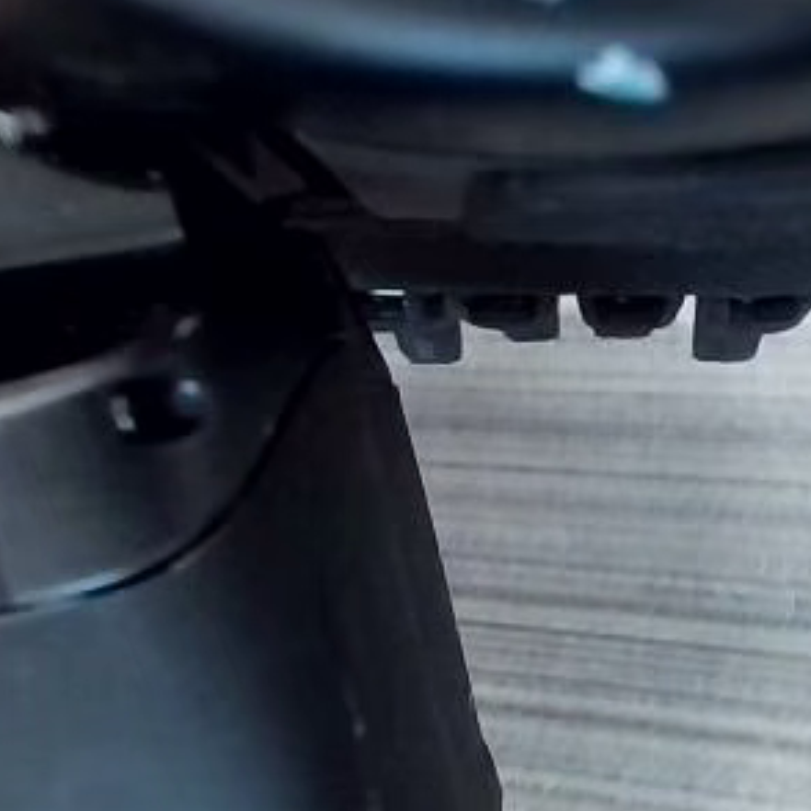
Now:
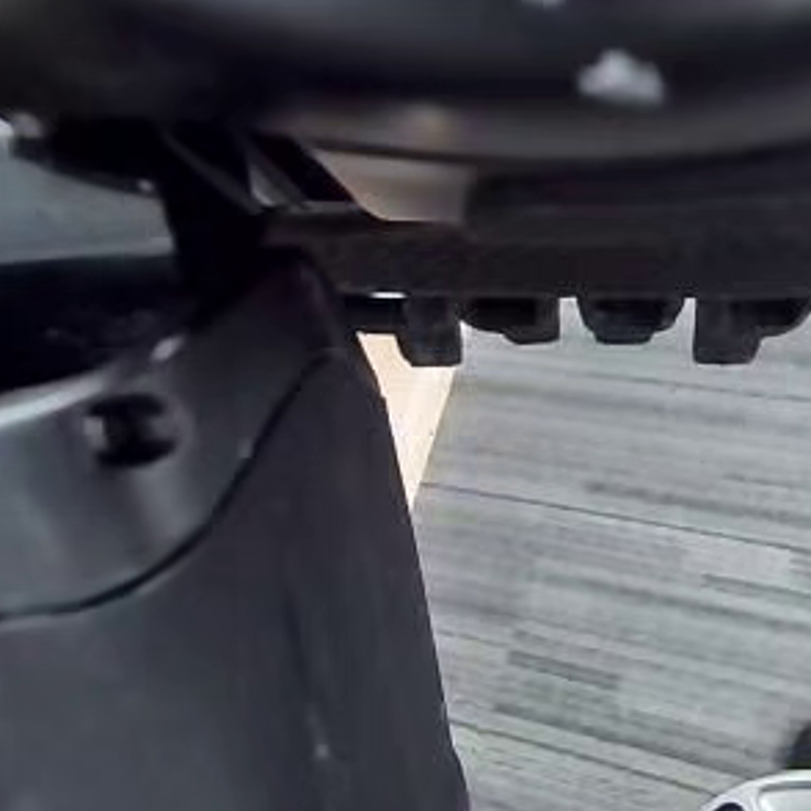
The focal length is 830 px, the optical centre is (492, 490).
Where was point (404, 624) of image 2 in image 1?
on the gripper
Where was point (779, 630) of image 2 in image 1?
hidden
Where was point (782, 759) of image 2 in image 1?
out of view
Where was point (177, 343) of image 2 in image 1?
on the gripper
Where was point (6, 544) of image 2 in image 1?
moved
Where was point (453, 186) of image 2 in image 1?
on the gripper
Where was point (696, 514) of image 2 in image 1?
hidden
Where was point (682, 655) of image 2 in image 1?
hidden
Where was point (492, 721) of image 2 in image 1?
out of view
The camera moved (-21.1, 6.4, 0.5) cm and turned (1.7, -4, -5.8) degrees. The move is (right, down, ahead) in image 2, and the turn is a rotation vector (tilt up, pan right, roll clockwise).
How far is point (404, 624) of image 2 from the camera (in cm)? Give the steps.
Same point in image 1: it moves with the camera, so can't triangulate
Depth ≈ 7.7 cm
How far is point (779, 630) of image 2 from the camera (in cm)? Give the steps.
Same point in image 1: hidden, so can't triangulate
Depth ≈ 58.1 cm
